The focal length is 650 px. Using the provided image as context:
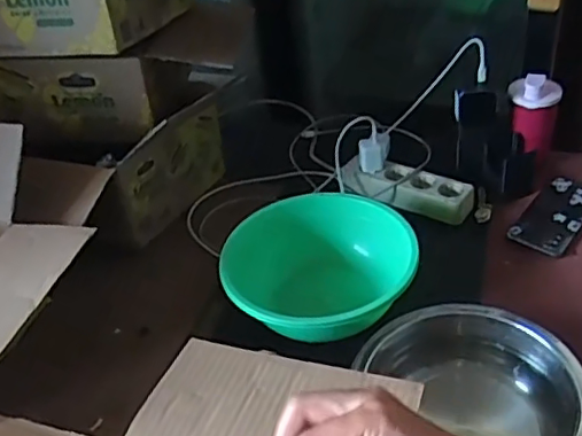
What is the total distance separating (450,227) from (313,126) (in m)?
0.342

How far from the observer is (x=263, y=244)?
82.9 cm

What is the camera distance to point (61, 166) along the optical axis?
83.1cm

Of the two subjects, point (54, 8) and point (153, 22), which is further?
point (153, 22)

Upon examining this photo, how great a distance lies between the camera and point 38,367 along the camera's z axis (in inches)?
29.96

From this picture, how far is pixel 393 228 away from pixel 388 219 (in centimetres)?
1.3

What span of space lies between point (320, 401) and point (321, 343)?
1.355 feet

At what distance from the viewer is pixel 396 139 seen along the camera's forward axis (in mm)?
1099

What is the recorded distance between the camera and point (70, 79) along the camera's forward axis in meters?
0.884

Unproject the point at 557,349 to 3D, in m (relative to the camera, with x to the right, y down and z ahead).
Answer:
(0.266, 0.132, 0.633)

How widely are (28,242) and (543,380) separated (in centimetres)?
57.2

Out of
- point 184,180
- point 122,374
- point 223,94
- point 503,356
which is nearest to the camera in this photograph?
point 503,356

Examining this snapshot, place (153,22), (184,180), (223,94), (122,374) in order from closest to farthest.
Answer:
(122,374)
(153,22)
(184,180)
(223,94)

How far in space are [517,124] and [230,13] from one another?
1.539ft

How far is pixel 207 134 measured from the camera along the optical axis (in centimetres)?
100.1

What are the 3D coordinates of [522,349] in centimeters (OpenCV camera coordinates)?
(24.4, 13.9, 66.9)

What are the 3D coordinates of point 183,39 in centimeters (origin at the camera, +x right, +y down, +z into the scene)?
(-15.4, -25.6, 94.6)

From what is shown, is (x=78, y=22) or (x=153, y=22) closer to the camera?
(x=78, y=22)

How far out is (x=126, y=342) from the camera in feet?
2.635

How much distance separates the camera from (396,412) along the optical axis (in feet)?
1.080

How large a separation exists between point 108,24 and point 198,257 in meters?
0.321

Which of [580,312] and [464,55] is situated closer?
[580,312]

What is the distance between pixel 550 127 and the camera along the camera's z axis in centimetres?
100.7
